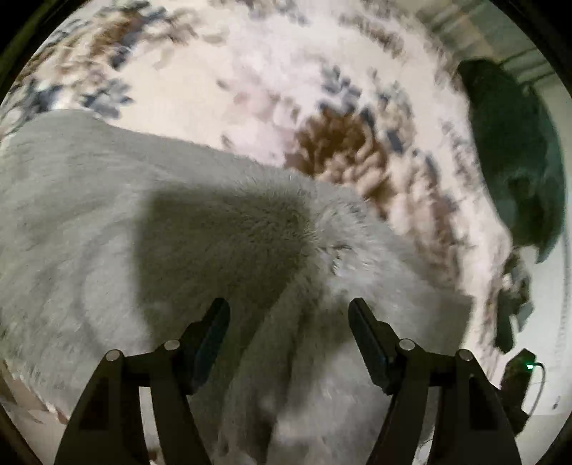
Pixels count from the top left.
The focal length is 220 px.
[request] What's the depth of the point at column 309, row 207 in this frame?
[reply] That's 195 millimeters.
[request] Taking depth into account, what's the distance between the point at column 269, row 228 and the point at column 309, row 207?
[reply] 43 millimeters
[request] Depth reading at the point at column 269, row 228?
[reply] It's 180 millimeters away.
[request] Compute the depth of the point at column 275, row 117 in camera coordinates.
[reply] The point at column 275, row 117 sits about 194 millimeters away.
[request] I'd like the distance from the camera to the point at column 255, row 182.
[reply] It's about 180 millimeters away.
